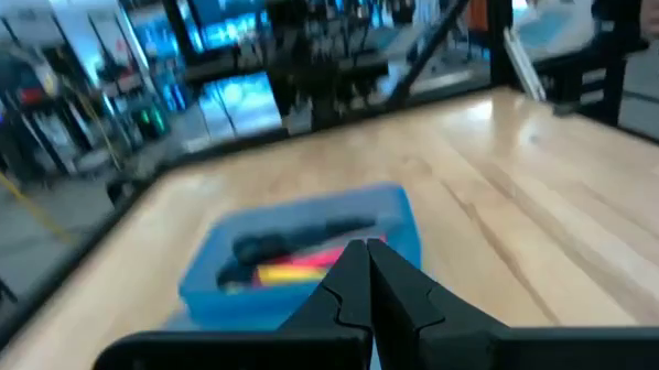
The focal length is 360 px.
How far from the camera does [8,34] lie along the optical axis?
3.647 m

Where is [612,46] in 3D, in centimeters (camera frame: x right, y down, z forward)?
(53.3, -26.1, 67.0)

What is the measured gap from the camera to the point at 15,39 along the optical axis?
12.076ft

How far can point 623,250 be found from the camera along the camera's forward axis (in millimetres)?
280

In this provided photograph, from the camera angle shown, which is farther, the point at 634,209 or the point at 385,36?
the point at 385,36

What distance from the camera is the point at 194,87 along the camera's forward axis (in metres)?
1.202

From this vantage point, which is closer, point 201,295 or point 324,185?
point 201,295

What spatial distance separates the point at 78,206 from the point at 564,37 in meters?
3.827

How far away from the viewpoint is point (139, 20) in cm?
424.8

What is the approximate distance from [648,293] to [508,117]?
1.249ft

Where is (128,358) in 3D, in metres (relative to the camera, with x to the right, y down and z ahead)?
(-0.021, 0.018, 0.036)

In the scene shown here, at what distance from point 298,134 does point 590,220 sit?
1.763ft

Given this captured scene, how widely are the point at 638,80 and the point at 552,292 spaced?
10.433 ft

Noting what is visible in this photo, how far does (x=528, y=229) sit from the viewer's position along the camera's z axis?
12.98 inches

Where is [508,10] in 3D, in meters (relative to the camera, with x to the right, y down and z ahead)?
(0.317, -0.309, 0.630)

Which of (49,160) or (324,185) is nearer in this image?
(324,185)

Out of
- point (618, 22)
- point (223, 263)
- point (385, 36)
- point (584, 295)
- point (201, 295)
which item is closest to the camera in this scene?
point (584, 295)

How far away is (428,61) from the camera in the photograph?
0.707m

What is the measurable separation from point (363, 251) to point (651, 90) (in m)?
3.166

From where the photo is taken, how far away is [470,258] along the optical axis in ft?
1.041

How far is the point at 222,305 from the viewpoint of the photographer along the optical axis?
0.958ft

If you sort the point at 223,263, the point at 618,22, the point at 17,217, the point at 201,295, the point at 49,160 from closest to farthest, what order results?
the point at 201,295 → the point at 223,263 → the point at 618,22 → the point at 17,217 → the point at 49,160

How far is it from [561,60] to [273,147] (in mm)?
584
